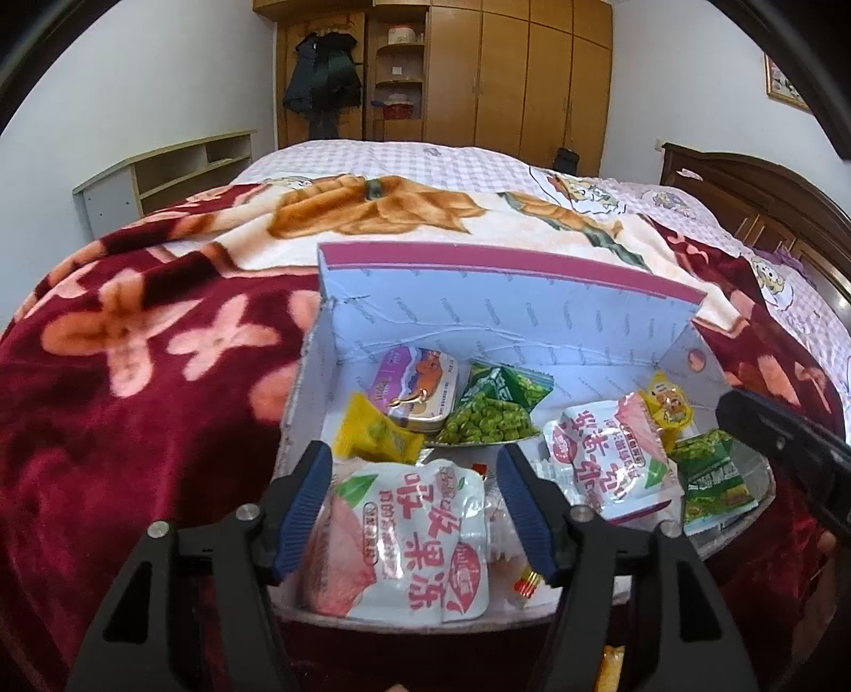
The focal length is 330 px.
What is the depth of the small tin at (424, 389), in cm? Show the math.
Actual size ~ 4.8 cm
Edge pixels: (379, 371), (454, 402)
Size in the image = sqrt((454 - 379)**2 + (402 - 371)**2) = 81 px
Depth = focal length * actual size / size in the image = 330 * 4.8 / 81 = 19.6 cm
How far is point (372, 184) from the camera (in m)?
0.511
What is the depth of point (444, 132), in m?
2.121
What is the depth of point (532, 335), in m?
0.210
